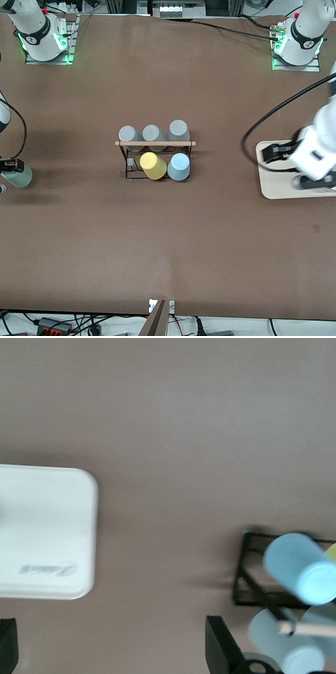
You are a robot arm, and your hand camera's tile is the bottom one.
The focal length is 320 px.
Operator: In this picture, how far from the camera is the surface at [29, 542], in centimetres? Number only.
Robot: 49.3
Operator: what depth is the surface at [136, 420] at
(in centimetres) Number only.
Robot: 47.6
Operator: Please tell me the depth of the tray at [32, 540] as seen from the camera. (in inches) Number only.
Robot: 19.4
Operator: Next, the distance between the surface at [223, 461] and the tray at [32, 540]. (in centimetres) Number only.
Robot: 33.0
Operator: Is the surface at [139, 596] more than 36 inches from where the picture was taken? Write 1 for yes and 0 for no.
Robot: 0
